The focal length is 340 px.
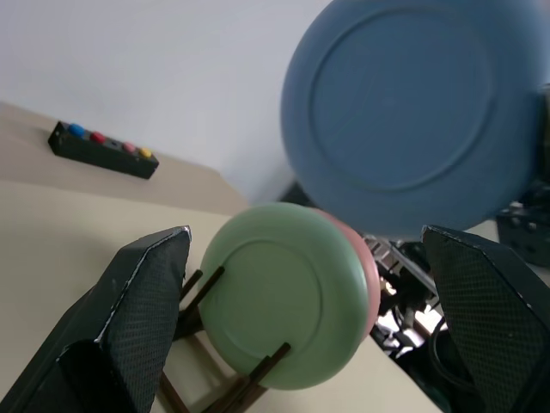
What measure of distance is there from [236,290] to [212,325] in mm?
49

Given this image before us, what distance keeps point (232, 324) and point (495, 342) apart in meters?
0.264

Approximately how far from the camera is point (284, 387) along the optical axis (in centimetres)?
28.8

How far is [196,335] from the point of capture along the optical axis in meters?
0.367

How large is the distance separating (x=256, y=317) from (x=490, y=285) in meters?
0.244

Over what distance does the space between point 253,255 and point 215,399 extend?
0.468 ft

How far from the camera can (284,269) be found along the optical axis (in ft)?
0.913

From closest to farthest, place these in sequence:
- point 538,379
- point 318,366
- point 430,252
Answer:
1. point 538,379
2. point 430,252
3. point 318,366

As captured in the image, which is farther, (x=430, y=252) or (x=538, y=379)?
(x=430, y=252)

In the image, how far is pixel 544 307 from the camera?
6.0 cm

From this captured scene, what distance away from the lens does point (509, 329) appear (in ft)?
0.213

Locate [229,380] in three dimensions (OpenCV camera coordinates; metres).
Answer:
(-0.046, 0.174, 0.340)

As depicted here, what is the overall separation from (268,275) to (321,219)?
65mm

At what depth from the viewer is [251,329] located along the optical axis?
0.297 metres

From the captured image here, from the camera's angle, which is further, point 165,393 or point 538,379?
point 165,393

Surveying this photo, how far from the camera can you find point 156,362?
0.251 ft

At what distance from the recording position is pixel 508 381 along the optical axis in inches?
2.59

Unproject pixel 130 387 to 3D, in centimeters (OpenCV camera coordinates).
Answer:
(-2.7, 3.4, 6.4)

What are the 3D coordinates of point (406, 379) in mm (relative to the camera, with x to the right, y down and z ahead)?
(248, 320, 630)

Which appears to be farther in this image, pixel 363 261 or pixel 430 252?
pixel 363 261

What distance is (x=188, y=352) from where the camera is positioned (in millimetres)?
341

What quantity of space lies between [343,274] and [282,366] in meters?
0.097

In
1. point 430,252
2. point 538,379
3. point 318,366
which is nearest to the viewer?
point 538,379
